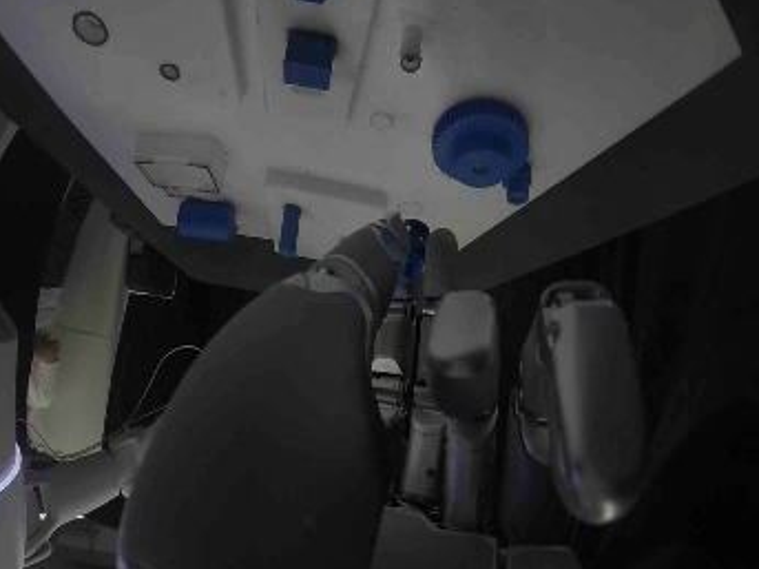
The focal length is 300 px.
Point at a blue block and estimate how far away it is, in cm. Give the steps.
Pixel: (310, 58)
Opposite edges: (304, 87), (313, 35)
Apparent size = √((313 − 304)² + (87 − 35)²) = 53 px
Actual size ≈ 2.1 cm
Depth = focal length × actual size ÷ apparent size = 300 × 2.1 ÷ 53 = 11.9 cm
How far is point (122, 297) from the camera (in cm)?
147.3
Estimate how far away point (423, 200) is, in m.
0.234
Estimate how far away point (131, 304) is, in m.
1.498
